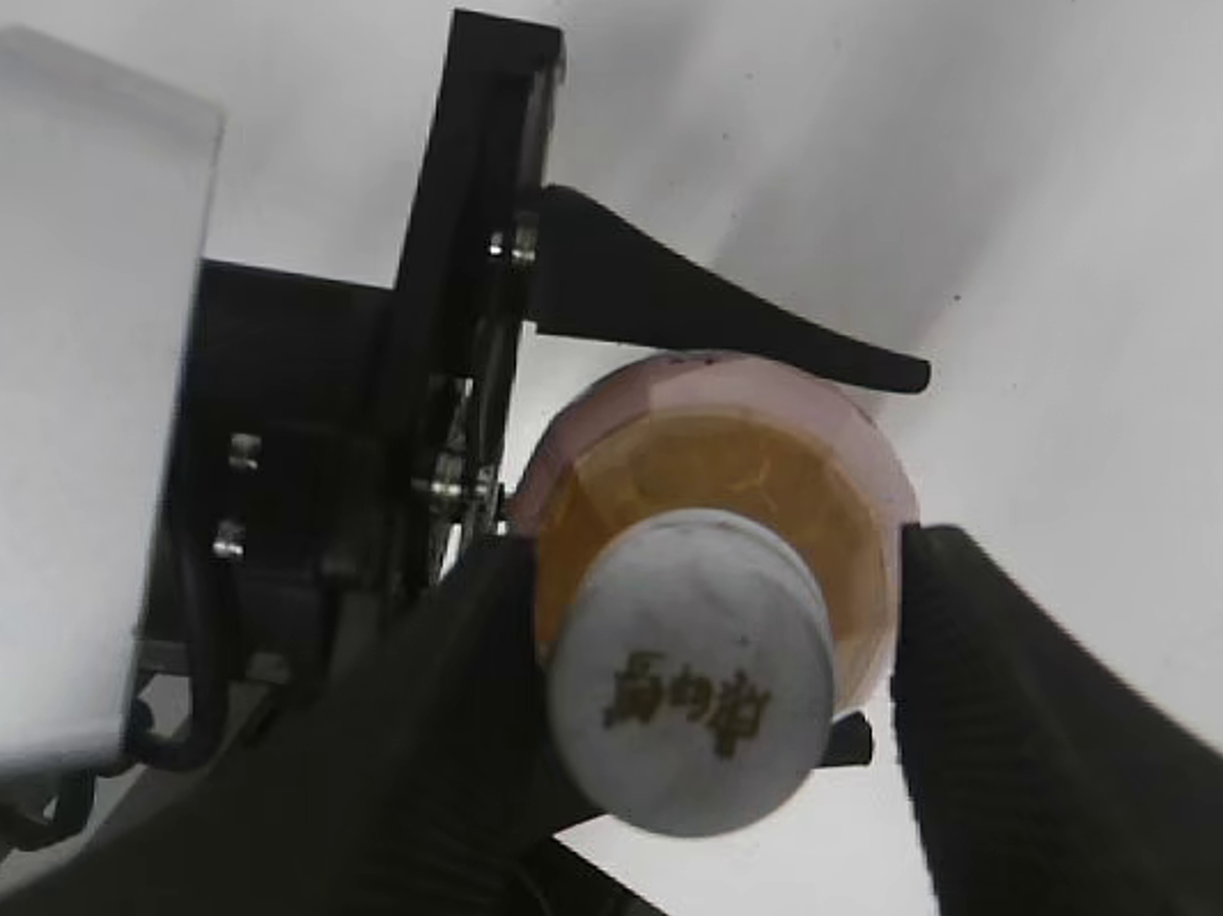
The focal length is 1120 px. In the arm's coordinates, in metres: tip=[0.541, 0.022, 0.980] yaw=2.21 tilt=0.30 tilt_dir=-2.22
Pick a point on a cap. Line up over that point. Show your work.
Cap: pixel (684, 703)
Going straight down, the gripper lands at: (717, 614)
Error right in the image ≈ -0.003 m
Error up in the image ≈ -0.007 m
Image right, in the arm's axes = (cos(yaw), sin(yaw)) = (cos(2.21), sin(2.21)) = (-0.597, 0.803)
Image up, in the arm's axes = (-sin(yaw), cos(yaw)) = (-0.803, -0.597)
Move = error right · image right + error up · image up = -0.003 · (-0.597, 0.803) + (-0.007) · (-0.803, -0.597) = (0.007, 0.002) m
New position = tip + move = (0.541, 0.022) + (0.007, 0.002) = (0.548, 0.024) m
Distance to move = √(0.007² + 0.002²) = 0.007 m
Lined up to begin with (within 0.02 m)? 0.007 < 0.02, so yes
